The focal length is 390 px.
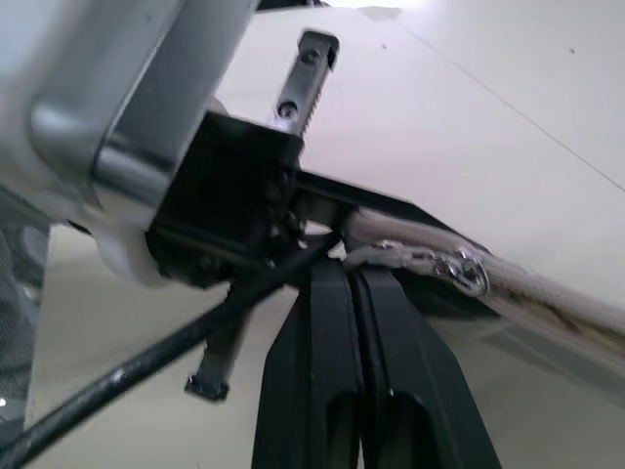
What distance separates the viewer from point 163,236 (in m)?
0.104

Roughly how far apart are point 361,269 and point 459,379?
1.19 inches

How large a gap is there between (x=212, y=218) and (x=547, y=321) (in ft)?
0.264

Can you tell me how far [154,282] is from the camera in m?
0.123

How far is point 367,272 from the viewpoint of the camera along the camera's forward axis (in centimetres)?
8.2

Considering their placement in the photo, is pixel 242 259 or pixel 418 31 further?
pixel 418 31

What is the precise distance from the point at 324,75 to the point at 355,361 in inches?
4.00

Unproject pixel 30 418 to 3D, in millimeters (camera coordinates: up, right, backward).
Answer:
(-77, -115, -157)

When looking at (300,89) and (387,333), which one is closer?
(387,333)

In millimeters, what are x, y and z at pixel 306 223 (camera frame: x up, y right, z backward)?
(3, 0, -118)

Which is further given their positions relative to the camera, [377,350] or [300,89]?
[300,89]

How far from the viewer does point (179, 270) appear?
0.113m

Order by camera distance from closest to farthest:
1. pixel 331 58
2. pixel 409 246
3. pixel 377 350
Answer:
pixel 377 350 → pixel 409 246 → pixel 331 58

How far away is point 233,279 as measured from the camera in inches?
4.39

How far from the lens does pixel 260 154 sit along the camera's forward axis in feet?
0.344

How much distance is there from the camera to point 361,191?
0.349 feet

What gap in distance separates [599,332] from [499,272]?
0.021 metres

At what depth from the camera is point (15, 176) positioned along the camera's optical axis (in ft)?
0.253

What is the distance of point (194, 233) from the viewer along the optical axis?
0.099 meters

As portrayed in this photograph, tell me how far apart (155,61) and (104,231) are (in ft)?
0.141

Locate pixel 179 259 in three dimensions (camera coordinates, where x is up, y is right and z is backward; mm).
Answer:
(-7, -36, -109)

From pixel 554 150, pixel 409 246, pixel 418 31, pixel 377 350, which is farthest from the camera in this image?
pixel 418 31
